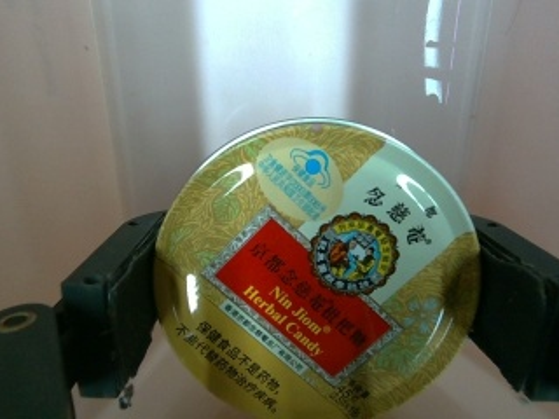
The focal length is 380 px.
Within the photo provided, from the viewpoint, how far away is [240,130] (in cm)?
14.8

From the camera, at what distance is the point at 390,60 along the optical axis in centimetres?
14.3

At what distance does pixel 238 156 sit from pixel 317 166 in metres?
0.01

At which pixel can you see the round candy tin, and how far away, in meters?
[318, 262], 0.070 meters

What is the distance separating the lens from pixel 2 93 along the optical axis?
137mm

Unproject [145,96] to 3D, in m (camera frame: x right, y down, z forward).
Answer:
(-0.050, -0.042, 0.141)

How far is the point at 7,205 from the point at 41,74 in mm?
55

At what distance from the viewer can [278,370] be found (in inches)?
2.99

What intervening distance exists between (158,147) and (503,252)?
0.12 metres

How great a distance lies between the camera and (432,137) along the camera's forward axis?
153 millimetres

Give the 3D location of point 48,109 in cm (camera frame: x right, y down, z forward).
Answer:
(-8.7, -3.8, 14.0)

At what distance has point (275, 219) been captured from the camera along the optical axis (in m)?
0.07

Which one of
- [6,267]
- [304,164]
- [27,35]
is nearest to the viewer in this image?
[304,164]

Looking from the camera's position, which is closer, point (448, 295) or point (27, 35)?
point (448, 295)

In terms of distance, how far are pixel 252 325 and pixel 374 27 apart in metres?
0.12

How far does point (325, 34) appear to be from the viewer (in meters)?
0.14

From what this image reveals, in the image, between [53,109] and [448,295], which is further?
[53,109]

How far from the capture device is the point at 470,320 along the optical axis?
75 mm
